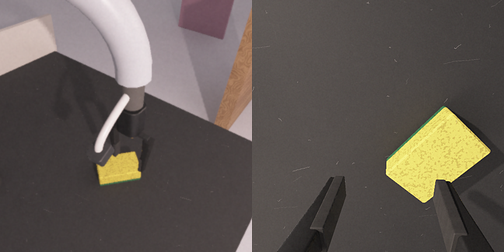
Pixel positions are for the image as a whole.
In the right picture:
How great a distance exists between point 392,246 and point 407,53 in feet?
1.039

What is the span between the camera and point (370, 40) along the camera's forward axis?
0.633 ft

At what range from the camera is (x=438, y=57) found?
0.636ft

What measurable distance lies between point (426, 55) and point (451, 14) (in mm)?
46

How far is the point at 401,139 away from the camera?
234mm

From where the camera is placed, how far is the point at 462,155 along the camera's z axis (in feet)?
0.651

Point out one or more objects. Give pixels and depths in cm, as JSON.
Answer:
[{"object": "sponge", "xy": [435, 154], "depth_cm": 20.0}]

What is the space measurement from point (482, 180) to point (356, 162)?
18.5cm

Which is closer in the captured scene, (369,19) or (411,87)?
(369,19)

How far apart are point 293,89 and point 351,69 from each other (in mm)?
75

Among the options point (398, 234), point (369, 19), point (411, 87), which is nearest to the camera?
point (369, 19)

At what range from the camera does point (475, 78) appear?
199 mm

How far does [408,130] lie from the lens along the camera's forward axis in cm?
22.9

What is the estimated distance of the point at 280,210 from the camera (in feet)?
0.971

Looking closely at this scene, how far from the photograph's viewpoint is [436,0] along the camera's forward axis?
0.574ft

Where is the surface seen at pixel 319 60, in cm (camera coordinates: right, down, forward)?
(-6.6, -7.5, 20.5)

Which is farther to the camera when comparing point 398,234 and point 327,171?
point 398,234

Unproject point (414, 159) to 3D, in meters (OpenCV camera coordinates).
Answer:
(0.043, 0.040, 0.205)
